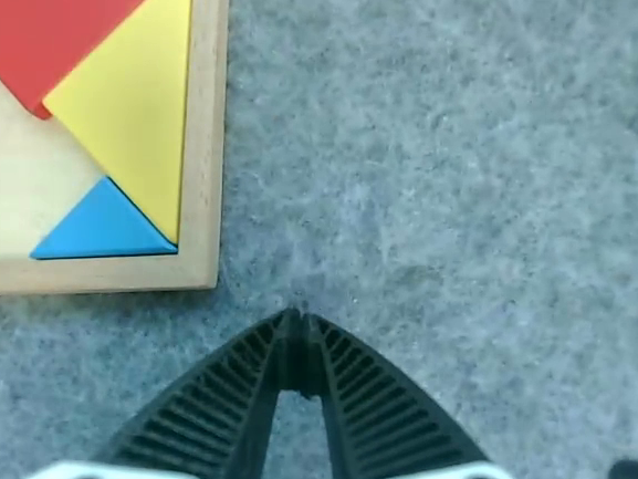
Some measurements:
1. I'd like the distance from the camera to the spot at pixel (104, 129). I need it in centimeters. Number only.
15.7
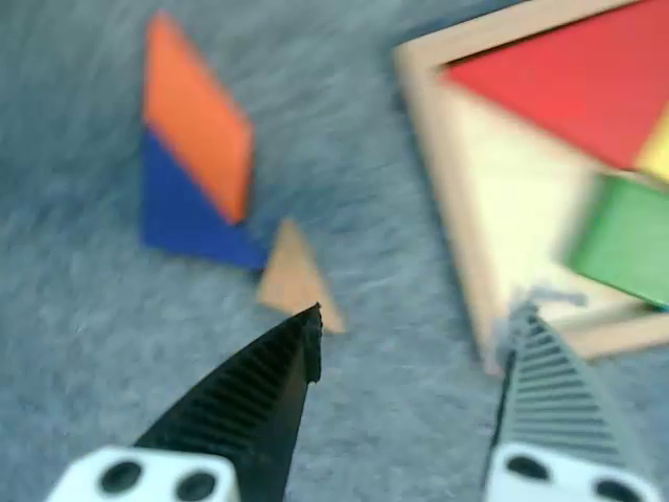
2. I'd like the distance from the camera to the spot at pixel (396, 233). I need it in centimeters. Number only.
17.5
